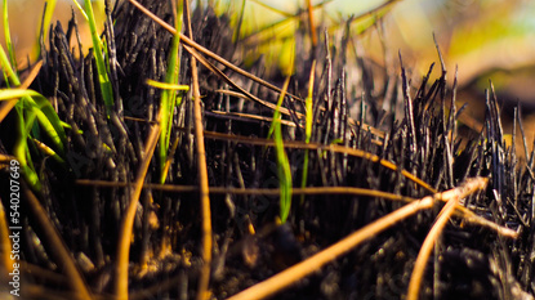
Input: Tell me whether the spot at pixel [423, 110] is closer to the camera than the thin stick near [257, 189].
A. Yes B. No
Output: B
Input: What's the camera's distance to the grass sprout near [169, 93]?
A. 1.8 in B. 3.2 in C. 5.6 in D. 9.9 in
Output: C
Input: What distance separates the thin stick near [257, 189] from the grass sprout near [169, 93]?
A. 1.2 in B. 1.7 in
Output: A
